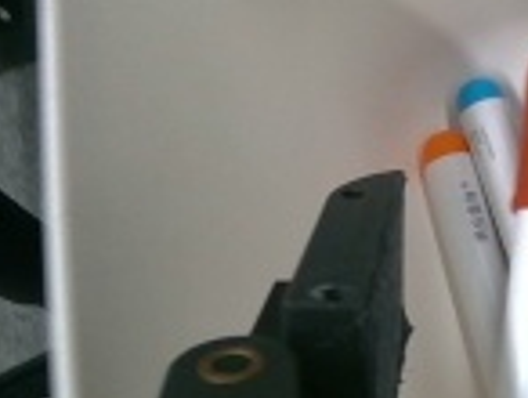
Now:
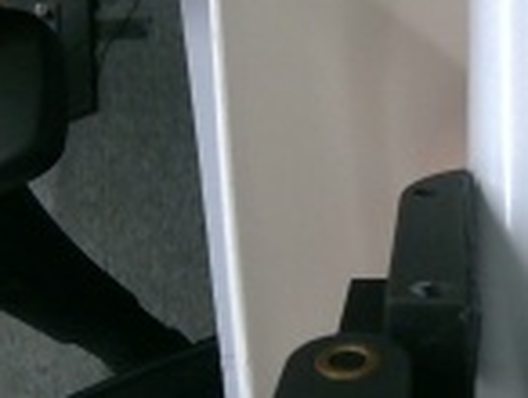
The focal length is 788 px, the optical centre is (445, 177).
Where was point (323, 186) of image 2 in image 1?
[223, 189]
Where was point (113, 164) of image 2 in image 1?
hidden
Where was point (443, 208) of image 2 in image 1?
moved
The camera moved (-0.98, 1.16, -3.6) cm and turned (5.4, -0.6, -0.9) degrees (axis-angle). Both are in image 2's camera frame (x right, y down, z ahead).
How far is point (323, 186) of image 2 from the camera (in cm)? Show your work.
Match in image 1: (223, 189)
Lens distortion: small
With the camera's turn undone = (223, 189) rotated by (-5.4, 0.6, 0.9) degrees = (230, 260)
Disparity in x = 230 - 323 = -93 px
Pixels from centre = 230 - 445 = -215 px
Depth = (focal length * move right - pixels from centre * move ahead) / disparity = (788 * (-0.98) - (-215) * (-3.6)) / (-93) = (-772.24 - 774) / (-93) = -1546.24 / (-93) = 16.6 cm
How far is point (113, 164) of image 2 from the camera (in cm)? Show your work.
Match in image 1: hidden, so can't triangulate
Estimated depth: about 119.2 cm
